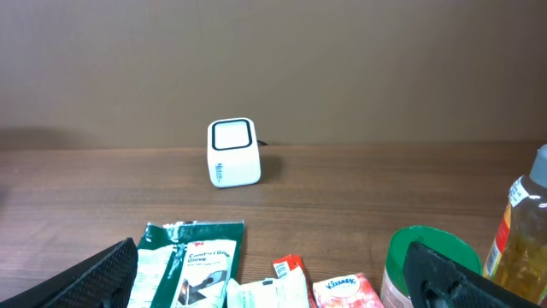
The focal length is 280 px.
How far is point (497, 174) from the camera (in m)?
0.46
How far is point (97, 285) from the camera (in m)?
0.07
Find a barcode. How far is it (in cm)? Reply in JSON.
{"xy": [279, 266], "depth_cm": 31.7}
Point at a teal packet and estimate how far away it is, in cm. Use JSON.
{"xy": [189, 251], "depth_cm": 34.1}
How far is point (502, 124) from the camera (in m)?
0.56
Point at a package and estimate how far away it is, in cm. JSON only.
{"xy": [346, 291], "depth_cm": 25.7}
